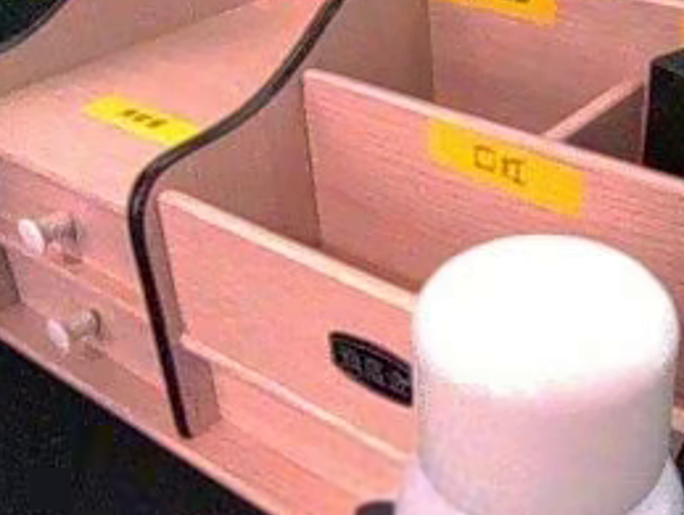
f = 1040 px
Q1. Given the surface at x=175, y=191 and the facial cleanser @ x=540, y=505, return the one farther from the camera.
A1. The surface at x=175, y=191, I'd say.

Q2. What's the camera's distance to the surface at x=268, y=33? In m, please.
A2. Around 0.402 meters.

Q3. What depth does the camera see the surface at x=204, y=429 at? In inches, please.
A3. About 13.0 inches.

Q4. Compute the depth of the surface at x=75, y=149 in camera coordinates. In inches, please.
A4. About 13.0 inches.

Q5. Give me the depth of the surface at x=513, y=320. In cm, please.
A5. Close to 11.8 centimeters.

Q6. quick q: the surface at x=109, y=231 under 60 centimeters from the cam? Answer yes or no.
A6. yes

